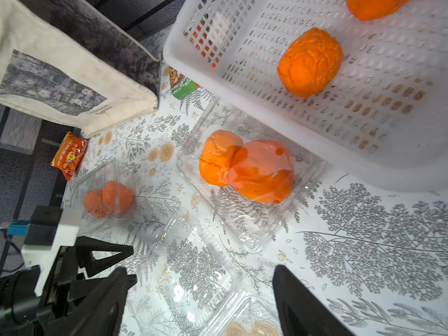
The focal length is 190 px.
sideways offset of the cloth bag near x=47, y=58 from fingertips: left: 276 mm
end effector lateral offset to the green packet: left: 35 mm
the container near x=252, y=219 left-right relation to gripper: right
fingertip-to-orange near x=310, y=62 displacement: right: 132 mm, up: 94 mm, forward: 191 mm
the cloth bag along-axis offset from the gripper tips: 322 mm
